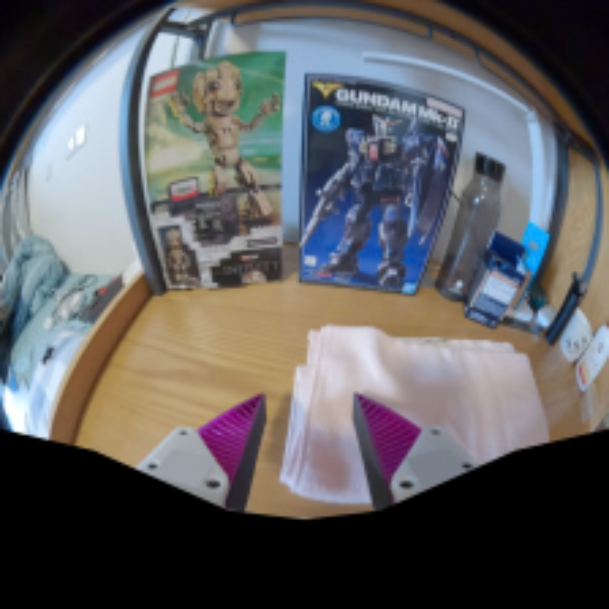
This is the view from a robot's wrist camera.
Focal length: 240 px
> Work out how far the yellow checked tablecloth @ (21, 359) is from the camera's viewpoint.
Not in this picture
